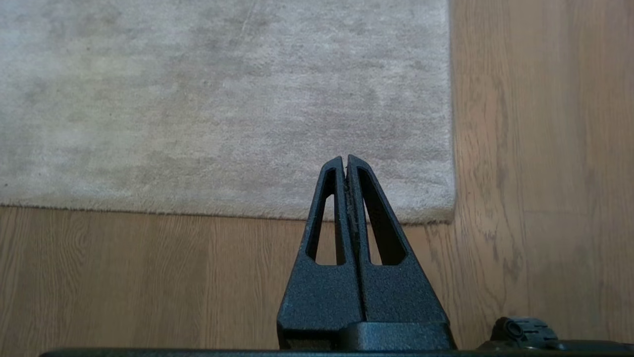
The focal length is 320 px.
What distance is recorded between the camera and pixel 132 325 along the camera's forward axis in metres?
0.64

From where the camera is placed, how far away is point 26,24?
753mm

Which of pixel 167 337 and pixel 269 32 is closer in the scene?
pixel 167 337

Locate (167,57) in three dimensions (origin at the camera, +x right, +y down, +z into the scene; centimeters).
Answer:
(-34.1, -29.4, 72.8)

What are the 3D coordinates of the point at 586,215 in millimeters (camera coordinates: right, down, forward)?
(542, 59, 641)

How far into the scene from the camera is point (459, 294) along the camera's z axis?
62.3cm

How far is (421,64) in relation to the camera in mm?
706

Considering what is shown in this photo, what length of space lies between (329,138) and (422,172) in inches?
8.10

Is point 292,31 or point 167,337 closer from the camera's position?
point 167,337

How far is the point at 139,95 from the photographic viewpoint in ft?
2.34

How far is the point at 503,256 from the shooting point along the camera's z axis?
633mm

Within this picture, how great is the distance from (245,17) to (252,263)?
55.5 centimetres

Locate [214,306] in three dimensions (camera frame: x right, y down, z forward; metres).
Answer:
(-0.204, 0.237, 0.637)

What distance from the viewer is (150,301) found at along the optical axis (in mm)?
644

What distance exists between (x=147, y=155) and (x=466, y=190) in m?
0.68

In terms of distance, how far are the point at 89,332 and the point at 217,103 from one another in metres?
0.53

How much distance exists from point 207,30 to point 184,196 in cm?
38.6

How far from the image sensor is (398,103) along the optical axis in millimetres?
690

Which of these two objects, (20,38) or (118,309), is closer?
(118,309)

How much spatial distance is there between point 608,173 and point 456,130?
31.7 centimetres

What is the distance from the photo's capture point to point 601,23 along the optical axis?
718mm
